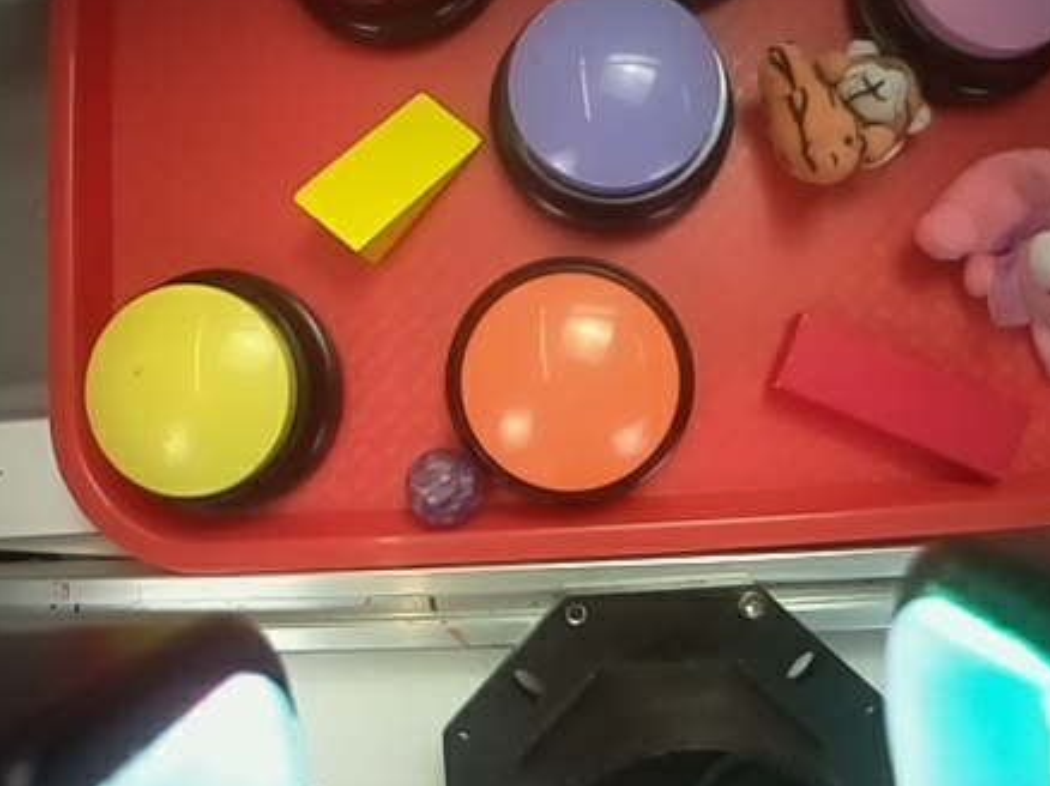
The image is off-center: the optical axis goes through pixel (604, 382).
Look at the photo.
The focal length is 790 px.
Give the position of the tiger in the camera frame (x right, y down, z forward), in mm.
80, -93, 267
